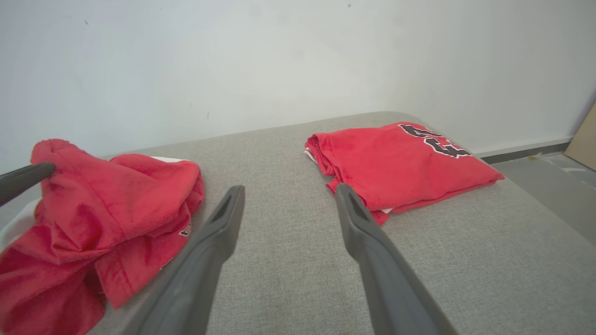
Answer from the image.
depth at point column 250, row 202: 0.284 m.
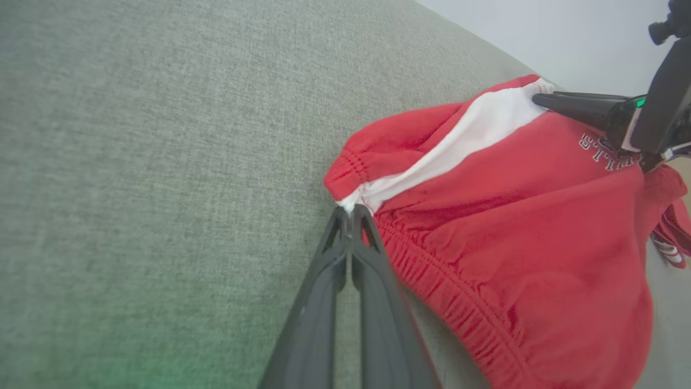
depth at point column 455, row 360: 0.120 m.
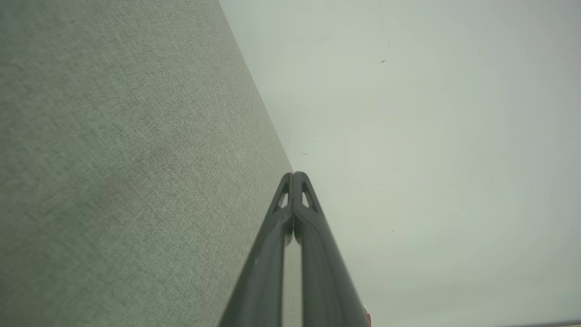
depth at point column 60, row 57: 0.118 m.
